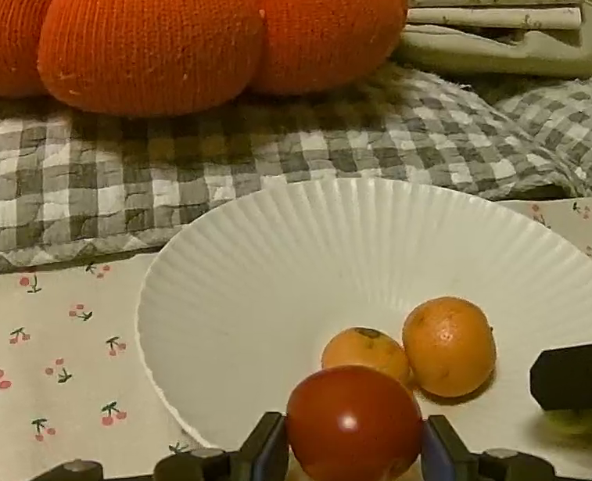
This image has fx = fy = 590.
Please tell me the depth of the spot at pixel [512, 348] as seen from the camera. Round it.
25 centimetres
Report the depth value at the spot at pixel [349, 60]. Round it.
35 centimetres
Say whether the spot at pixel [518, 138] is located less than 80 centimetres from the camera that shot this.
Yes
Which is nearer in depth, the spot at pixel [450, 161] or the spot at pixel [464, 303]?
The spot at pixel [464, 303]
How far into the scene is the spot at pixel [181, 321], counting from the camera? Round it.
23 centimetres
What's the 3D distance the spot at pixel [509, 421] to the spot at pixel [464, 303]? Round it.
5 centimetres
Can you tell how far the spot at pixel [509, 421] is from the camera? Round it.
21 centimetres
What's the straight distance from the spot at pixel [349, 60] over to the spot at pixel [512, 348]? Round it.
20 centimetres
